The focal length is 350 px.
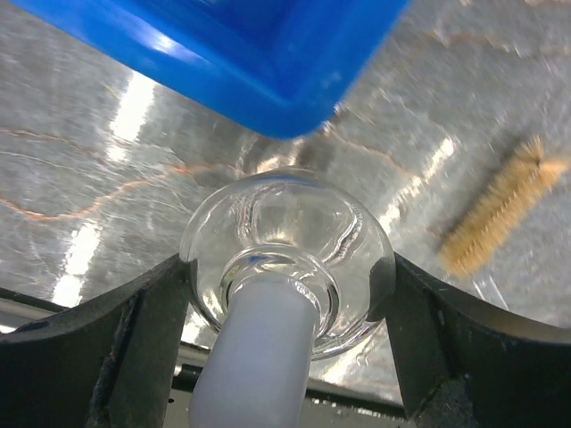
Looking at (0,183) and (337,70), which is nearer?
(337,70)

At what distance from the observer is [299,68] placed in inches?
3.43

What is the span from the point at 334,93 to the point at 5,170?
17.0 centimetres

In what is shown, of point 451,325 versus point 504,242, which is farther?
point 504,242

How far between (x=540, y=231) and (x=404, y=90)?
0.490 feet

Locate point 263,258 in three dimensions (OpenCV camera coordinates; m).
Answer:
(-0.009, 0.014, 0.115)

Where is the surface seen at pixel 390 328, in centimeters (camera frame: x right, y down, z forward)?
(3.8, 4.4, 13.4)

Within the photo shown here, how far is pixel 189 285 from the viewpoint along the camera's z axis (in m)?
0.130

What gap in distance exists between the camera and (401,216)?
213 millimetres

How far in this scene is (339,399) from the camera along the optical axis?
31.6cm

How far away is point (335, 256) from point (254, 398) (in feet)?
0.173

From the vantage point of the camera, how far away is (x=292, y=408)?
8.2 cm

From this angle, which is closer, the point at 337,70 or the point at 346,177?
the point at 337,70

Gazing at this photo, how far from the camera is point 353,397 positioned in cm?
31.7

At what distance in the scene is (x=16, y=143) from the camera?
0.529ft

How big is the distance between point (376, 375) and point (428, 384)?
8.88 inches

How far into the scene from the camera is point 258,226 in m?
0.117

